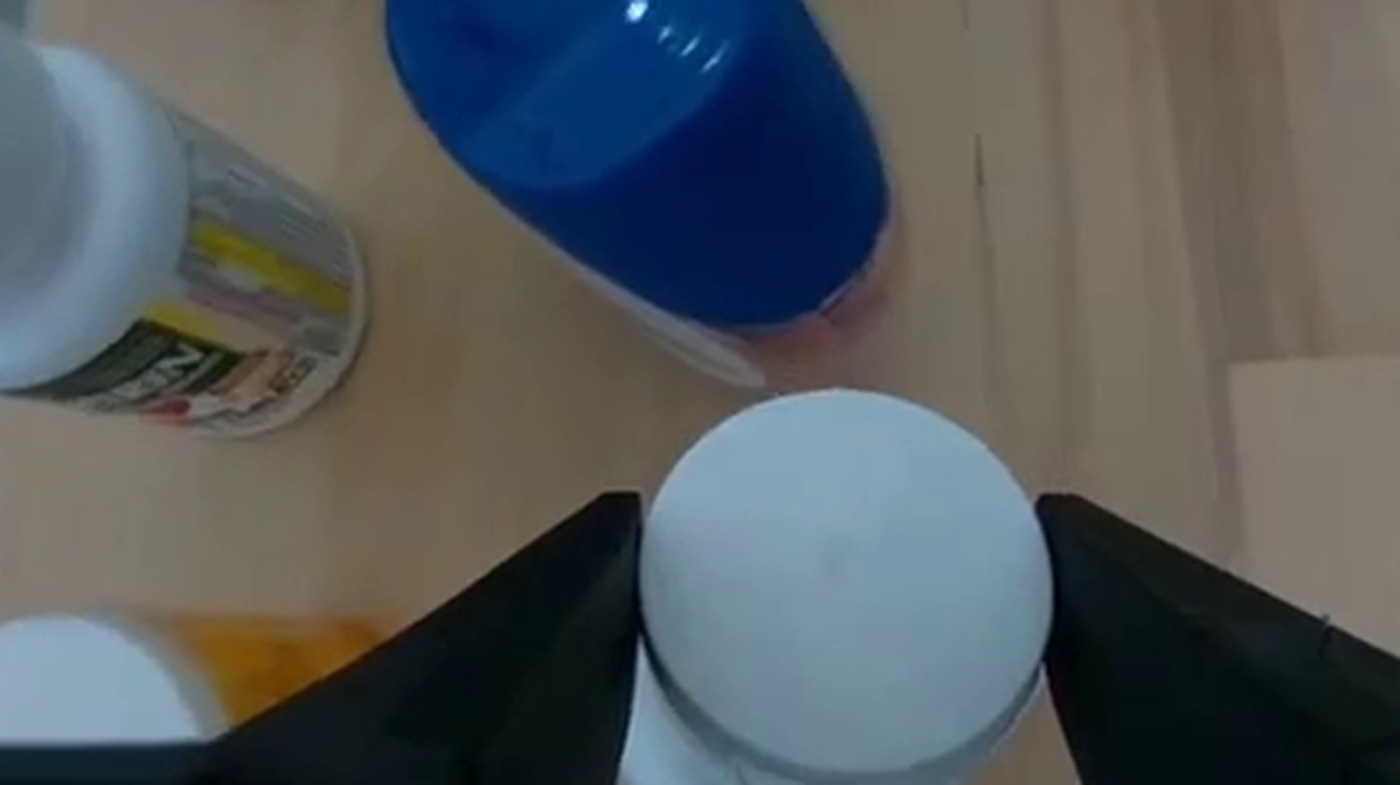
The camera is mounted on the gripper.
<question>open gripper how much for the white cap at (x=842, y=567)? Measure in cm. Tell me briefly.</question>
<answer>It measures about 3.7cm.</answer>
